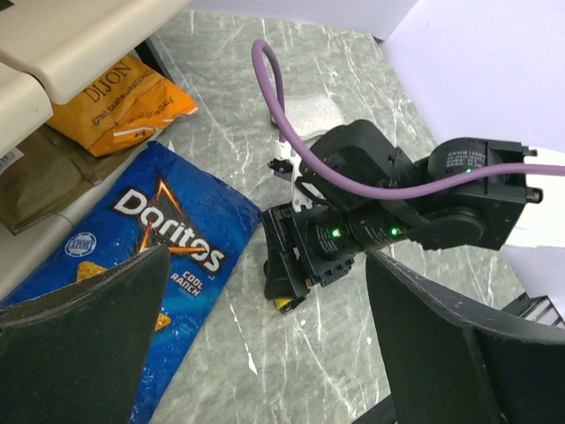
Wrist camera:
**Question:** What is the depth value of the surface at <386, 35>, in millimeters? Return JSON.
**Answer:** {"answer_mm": 892}

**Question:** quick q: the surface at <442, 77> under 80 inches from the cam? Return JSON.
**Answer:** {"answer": true}

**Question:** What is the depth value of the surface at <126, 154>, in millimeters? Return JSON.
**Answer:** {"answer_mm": 406}

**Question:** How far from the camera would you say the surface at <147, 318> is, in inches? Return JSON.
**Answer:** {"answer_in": 4.9}

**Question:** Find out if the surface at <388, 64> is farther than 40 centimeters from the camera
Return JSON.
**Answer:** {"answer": true}

